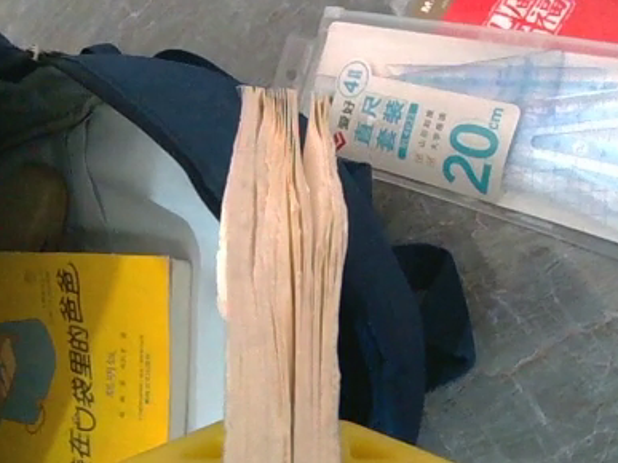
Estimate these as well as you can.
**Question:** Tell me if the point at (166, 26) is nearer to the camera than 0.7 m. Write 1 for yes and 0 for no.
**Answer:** 1

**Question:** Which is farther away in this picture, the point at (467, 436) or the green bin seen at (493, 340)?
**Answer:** There isn't a green bin in this view.

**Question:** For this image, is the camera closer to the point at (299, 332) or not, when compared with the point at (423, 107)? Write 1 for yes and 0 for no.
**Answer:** 1

